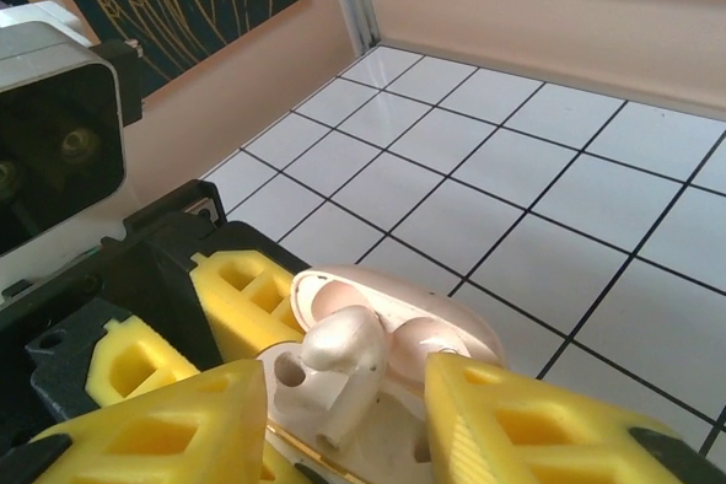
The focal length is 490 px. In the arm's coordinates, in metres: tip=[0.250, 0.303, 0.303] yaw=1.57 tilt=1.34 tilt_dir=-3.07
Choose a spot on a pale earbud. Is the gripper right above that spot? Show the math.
Pale earbud: pixel (348, 342)
Where the gripper would land: (351, 397)
Offset right in the picture ≈ 0.001 m
Offset up in the picture ≈ 0.012 m
Picture right, in the arm's axes = (cos(yaw), sin(yaw)) = (cos(1.57), sin(1.57)) = (0.001, 1.000)
Picture up, in the arm's axes = (-sin(yaw), cos(yaw)) = (-1.000, 0.001)
Move = offset right × picture right + offset up × picture up = 0.001 × (0.001, 1.000) + 0.012 × (-1.000, 0.001) = (-0.012, 0.001) m
Goal = tip + move = (0.250, 0.303) + (-0.012, 0.001) = (0.238, 0.304) m
Distance to move = √((-0.012)² + 0.001²) = 0.012 m
Lined up (within 0.02 m)? 0.012 < 0.02, so yes
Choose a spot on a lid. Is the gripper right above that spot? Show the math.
Lid: pixel (424, 323)
Where the gripper would land: (351, 397)
Offset right in the picture ≈ 0.017 m
Offset up in the picture ≈ 0.013 m
Picture right, in the arm's axes = (cos(yaw), sin(yaw)) = (cos(1.57), sin(1.57)) = (0.001, 1.000)
Picture up, in the arm's axes = (-sin(yaw), cos(yaw)) = (-1.000, 0.001)
Move = offset right × picture right + offset up × picture up = 0.017 × (0.001, 1.000) + 0.013 × (-1.000, 0.001) = (-0.013, 0.017) m
Goal = tip + move = (0.250, 0.303) + (-0.013, 0.017) = (0.237, 0.320) m
Distance to move = √((-0.013)² + 0.017²) = 0.021 m
Lined up (within 0.02 m)? 0.021 ≥ 0.02, so no
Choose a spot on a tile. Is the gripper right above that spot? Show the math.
Tile: pixel (609, 200)
Where the gripper would land: (351, 397)
Offset right in the picture ≈ 0.191 m
Offset up in the picture ≈ 0.301 m
Picture right, in the arm's axes = (cos(yaw), sin(yaw)) = (cos(1.57), sin(1.57)) = (0.001, 1.000)
Picture up, in the arm's axes = (-sin(yaw), cos(yaw)) = (-1.000, 0.001)
Move = offset right × picture right + offset up × picture up = 0.191 × (0.001, 1.000) + 0.301 × (-1.000, 0.001) = (-0.301, 0.191) m
Goal = tip + move = (0.250, 0.303) + (-0.301, 0.191) = (-0.051, 0.494) m
Distance to move = √((-0.301)² + 0.191²) = 0.356 m
Lined up (within 0.02 m)? 0.356 ≥ 0.02, so no
